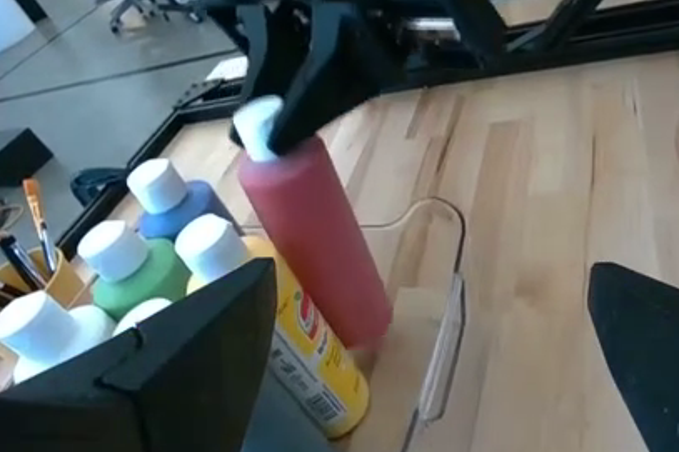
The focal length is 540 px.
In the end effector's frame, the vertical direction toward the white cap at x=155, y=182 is down.
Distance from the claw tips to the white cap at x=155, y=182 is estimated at 0.24 m.
